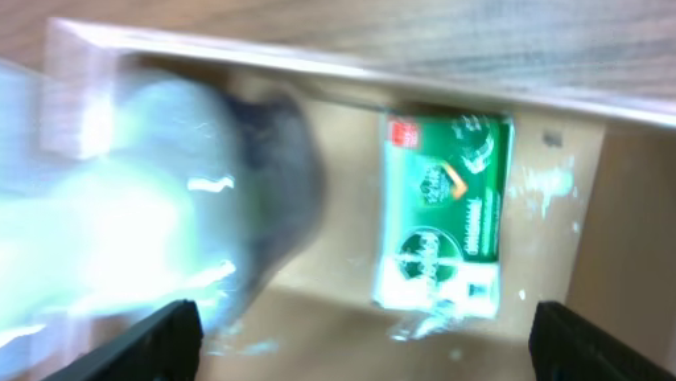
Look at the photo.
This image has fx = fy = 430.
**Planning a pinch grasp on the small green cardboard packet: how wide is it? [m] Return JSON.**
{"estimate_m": 0.05}

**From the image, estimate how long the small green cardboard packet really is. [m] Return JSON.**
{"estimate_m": 0.09}

